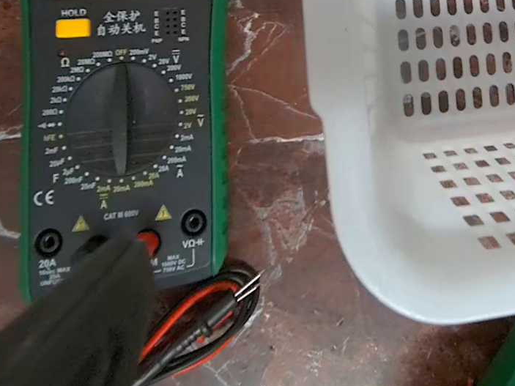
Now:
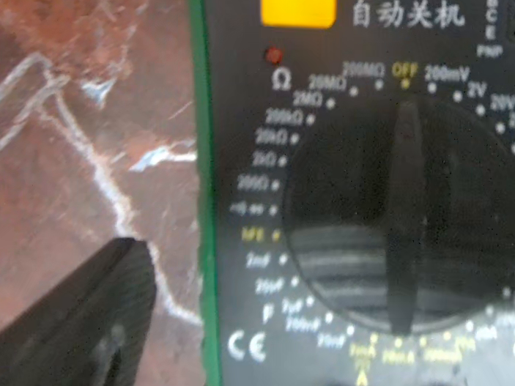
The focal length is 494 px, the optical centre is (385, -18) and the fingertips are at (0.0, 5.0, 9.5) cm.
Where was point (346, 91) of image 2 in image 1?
[95, 64]
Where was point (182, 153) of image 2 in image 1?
[13, 134]
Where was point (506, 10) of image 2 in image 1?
[162, 24]
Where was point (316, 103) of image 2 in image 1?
[81, 71]
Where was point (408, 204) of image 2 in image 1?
[125, 111]
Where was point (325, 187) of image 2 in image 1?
[85, 110]
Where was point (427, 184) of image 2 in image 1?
[134, 103]
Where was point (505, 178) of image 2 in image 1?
[167, 94]
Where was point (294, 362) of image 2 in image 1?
[68, 202]
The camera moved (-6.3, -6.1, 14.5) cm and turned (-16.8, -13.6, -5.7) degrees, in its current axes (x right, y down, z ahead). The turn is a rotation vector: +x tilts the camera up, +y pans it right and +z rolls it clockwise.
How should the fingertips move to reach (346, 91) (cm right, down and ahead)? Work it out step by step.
In image 1: (95, 64)
Lens distortion: small
Without the rotation = (95, 64) rotated by (16.8, 13.6, 5.7) degrees = (237, -104)
Parallax in y = -104 - 91 = -195 px
Pixels from centre = -104 - (-18) = -86 px
Depth = (focal length * move down - pixels from centre * move ahead) / parallax = (494 * (-6.1) - (-86) * 14.5) / (-195) = (-3013.4 - (-1247)) / (-195) = -1766.4 / (-195) = 9.1 cm
Right of the camera = (x - centre x) * depth / focal length = (346 - 385) * 9.1 / 494 = -0.7 cm
Down from the camera = (y - centre y) * depth / focal length = (91 - (-18)) * 9.1 / 494 = 2.0 cm
Offset = (right, down, depth) - fingertips = (-0.7, 2.0, 9.1) - (0.0, 5.0, 9.5) = (-0.7, -3.0, -0.4) cm
Is that point where the fingertips would close? no
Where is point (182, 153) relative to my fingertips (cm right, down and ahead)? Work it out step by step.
In image 1: (13, 134)
Lens distortion: small
Without the rotation = (13, 134) rotated by (16.8, 13.6, 5.7) degrees = (176, -51)
Parallax in y = -51 - 153 = -204 px
Pixels from centre = -51 - (-18) = -33 px
Depth = (focal length * move down - pixels from centre * move ahead) / parallax = (494 * (-6.1) - (-33) * 14.5) / (-204) = (-3013.4 - (-478.5)) / (-204) = -2534.9 / (-204) = 12.4 cm
Right of the camera: about -5.1 cm
Down from the camera: about 4.0 cm
Offset = (right, down, depth) - fingertips = (-5.1, 4.0, 12.4) - (0.0, 5.0, 9.5) = (-5.1, -1.0, 2.9) cm
Is that point where the fingertips would close? no
